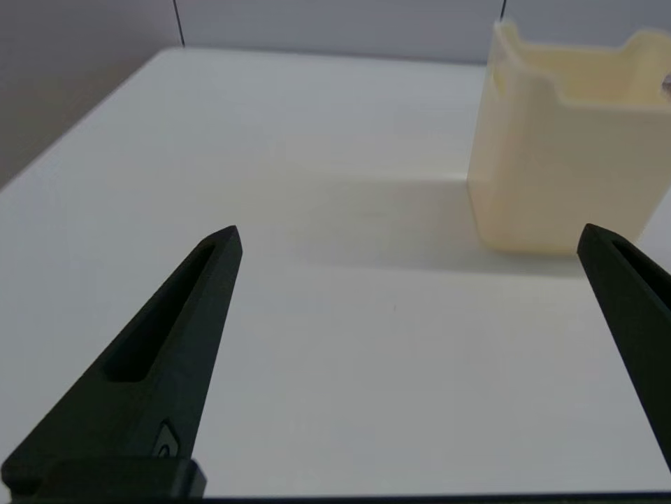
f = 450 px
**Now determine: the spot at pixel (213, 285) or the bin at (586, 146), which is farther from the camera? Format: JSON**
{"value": "bin at (586, 146)"}

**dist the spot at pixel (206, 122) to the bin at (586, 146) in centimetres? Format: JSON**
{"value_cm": 34.1}

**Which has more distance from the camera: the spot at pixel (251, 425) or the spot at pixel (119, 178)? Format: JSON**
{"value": "spot at pixel (119, 178)"}

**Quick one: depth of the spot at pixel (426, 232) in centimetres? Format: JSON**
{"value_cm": 32.0}

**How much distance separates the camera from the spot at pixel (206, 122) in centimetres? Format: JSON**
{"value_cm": 44.8}

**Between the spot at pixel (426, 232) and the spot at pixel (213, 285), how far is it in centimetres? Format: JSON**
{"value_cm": 23.8}

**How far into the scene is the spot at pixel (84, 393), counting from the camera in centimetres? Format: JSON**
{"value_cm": 7.4}

